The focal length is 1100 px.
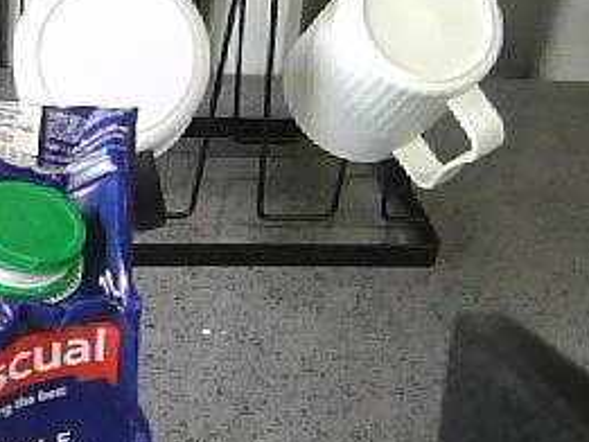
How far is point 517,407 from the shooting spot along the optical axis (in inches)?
3.87

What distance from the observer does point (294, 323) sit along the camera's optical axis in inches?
21.57

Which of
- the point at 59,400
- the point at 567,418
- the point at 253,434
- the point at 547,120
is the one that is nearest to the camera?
the point at 567,418

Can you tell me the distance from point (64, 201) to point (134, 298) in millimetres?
35

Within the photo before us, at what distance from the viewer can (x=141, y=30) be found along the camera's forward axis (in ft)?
1.53

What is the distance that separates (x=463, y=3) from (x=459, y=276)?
15.7 cm

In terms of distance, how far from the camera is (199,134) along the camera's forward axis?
0.66 m

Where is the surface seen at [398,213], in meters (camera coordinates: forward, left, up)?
(0.629, -0.057, 0.005)

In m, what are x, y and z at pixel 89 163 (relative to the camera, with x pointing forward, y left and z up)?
(0.295, 0.055, 0.015)

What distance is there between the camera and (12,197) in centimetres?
27.6

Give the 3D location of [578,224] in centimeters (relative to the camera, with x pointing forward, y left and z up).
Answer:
(66.2, -16.2, -0.1)

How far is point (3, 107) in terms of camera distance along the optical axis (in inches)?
11.79

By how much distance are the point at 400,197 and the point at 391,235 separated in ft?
0.11

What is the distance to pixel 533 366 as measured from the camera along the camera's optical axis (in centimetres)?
10.0

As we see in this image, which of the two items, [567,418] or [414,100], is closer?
[567,418]

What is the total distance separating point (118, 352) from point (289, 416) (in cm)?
22.8

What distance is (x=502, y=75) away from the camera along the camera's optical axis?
2.688 feet

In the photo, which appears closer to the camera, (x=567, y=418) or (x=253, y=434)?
(x=567, y=418)

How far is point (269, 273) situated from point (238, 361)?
6.8 cm

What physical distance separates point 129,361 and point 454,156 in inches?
12.18

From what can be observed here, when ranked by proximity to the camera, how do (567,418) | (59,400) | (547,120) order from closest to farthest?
(567,418) → (59,400) → (547,120)

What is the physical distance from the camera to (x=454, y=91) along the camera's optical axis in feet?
1.64

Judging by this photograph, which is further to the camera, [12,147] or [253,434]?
[253,434]
